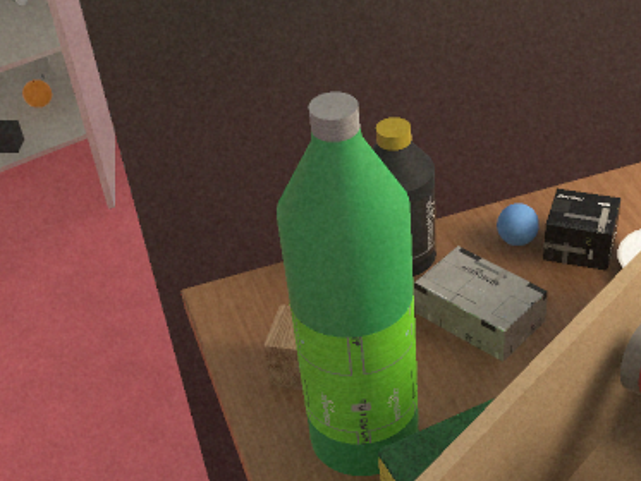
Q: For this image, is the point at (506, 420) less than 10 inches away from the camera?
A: no
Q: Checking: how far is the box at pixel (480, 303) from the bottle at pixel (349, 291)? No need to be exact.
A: 9 inches or so.
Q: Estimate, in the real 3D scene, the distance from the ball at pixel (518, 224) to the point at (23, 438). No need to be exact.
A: The distance is about 46 inches.
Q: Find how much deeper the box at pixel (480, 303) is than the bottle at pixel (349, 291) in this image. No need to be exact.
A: The gap is 8 inches.
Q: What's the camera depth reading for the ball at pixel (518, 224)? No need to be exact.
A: 40 inches or so.
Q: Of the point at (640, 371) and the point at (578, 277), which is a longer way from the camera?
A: The point at (578, 277) is the farther one.
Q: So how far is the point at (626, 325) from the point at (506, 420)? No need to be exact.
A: 6 inches or so.
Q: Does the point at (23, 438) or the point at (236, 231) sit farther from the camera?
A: The point at (23, 438) is deeper.
